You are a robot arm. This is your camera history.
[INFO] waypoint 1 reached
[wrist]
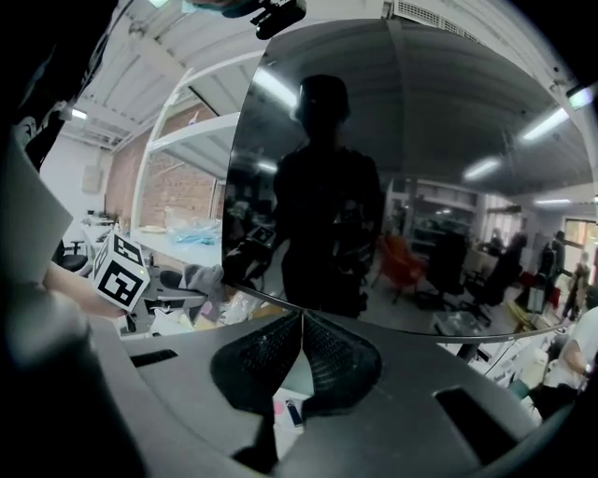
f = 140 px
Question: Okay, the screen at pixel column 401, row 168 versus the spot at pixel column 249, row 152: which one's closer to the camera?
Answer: screen at pixel column 401, row 168

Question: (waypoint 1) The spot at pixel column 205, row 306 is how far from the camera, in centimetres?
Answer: 23.6

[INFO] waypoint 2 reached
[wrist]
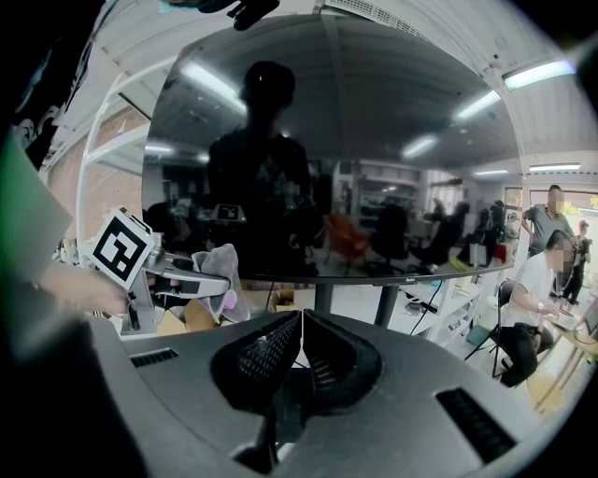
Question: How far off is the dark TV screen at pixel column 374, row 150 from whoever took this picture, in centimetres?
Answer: 19.4

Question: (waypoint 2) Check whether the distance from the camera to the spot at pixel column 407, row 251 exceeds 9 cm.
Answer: yep

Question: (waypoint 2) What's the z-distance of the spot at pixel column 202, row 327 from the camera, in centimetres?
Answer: 45.7

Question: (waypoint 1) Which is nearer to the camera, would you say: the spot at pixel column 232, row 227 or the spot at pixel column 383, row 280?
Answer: spot at pixel column 383, row 280

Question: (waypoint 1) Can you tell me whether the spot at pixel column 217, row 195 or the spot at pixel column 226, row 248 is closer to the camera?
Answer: spot at pixel column 226, row 248

